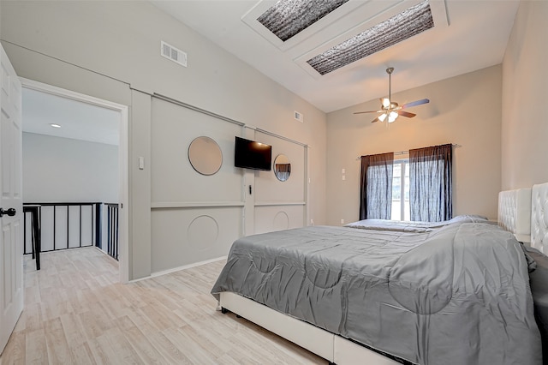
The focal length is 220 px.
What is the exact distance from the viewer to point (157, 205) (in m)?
2.89

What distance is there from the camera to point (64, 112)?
388 centimetres

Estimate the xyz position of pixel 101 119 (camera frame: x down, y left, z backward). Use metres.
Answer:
(-1.22, 3.34, -4.28)

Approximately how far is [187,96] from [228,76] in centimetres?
92

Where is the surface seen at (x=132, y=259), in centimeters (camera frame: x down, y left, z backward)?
(91, 169, -264)

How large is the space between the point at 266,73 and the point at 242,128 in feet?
4.27

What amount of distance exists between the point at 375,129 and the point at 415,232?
10.0 feet

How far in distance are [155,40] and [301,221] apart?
176 inches

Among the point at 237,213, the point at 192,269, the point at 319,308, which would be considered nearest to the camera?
the point at 319,308

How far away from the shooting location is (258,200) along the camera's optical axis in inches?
172

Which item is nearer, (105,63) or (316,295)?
(316,295)

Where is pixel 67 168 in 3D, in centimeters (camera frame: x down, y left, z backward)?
(-35, 511, -546)

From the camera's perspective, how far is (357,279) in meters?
1.25

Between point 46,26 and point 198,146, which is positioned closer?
point 46,26

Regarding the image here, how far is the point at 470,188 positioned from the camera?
4.25 meters

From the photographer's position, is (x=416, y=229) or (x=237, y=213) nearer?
(x=416, y=229)

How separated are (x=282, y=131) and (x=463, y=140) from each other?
3593 mm

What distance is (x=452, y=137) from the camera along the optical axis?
4.44 meters

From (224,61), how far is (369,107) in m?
3.66

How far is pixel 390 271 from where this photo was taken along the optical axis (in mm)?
1172

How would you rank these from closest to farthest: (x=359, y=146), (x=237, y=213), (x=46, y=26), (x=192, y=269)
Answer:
(x=46, y=26) → (x=192, y=269) → (x=237, y=213) → (x=359, y=146)

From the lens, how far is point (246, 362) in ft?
4.53

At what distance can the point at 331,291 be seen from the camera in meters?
1.33
